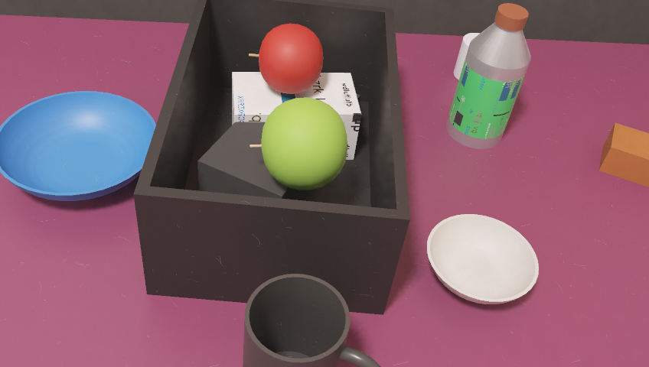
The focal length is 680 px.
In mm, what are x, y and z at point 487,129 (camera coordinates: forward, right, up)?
(734, 174, 58)

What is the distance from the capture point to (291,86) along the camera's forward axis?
649 millimetres

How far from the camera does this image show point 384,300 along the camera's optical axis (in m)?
0.569

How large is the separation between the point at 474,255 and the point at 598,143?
254mm

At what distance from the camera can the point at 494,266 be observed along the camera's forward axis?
629 mm

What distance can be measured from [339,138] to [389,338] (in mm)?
170

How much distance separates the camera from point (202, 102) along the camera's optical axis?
0.727 meters

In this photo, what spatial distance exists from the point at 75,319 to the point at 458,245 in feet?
1.116

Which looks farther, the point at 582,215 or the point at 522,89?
the point at 522,89

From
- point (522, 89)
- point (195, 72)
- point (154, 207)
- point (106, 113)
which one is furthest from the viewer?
point (522, 89)

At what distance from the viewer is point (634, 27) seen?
1.153 metres

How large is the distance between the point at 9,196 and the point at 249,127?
23.1 cm

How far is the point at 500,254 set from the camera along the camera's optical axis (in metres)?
0.634

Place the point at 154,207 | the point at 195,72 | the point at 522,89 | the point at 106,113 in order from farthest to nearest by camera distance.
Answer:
the point at 522,89 → the point at 106,113 → the point at 195,72 → the point at 154,207

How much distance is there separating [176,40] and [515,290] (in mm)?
503

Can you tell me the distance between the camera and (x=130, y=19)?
1.068 m

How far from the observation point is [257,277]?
0.553m

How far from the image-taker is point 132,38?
2.744 ft

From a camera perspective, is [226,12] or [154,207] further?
[226,12]

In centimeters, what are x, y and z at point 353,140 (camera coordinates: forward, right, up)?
(69.5, 2.9, 4.4)

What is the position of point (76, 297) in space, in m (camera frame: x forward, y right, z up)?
(0.564, -0.204, -0.094)

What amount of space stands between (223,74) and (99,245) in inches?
10.05
